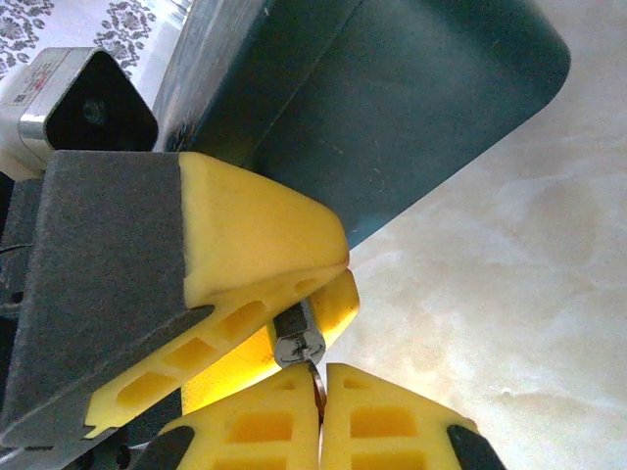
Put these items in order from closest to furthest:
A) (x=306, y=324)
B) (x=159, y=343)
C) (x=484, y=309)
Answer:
(x=159, y=343)
(x=306, y=324)
(x=484, y=309)

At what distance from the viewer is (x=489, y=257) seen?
125 mm

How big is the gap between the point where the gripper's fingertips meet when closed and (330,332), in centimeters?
1.8

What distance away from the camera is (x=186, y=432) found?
2.44 inches

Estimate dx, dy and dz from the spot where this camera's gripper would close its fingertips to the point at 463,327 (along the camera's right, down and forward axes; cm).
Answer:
(4.8, -0.7, 3.0)

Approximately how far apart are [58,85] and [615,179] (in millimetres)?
176

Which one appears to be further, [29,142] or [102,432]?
[29,142]

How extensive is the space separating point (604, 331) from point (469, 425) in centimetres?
5.7

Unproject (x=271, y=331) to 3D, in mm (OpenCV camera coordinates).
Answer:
(-11, 23, 97)

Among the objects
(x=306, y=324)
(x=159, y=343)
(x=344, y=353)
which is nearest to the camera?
(x=159, y=343)

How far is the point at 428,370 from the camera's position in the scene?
0.13 m

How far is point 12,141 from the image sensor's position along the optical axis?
0.13 m

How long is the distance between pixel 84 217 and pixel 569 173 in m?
0.13

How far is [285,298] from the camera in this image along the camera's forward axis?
3.52 inches

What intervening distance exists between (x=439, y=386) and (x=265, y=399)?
7.2 cm

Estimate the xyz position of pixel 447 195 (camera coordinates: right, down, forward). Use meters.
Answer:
(0.050, -0.016, 0.144)

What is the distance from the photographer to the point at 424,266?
0.14m

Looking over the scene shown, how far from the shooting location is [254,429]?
73mm

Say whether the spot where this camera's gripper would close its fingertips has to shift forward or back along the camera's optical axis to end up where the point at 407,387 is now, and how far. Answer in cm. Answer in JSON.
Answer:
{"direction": "forward", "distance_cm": 3.8}

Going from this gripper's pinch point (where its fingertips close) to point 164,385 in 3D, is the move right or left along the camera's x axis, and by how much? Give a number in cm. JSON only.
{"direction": "left", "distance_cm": 3.2}

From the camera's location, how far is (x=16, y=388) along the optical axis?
0.07m

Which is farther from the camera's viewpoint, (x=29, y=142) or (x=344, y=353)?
(x=344, y=353)

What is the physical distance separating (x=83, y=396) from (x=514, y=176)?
133 mm

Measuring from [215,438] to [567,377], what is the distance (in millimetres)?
90

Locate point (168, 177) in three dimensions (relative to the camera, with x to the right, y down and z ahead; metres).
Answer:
(-0.032, -0.013, 0.084)

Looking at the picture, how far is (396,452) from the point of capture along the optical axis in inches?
2.30

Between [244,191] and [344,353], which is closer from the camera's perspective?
[244,191]
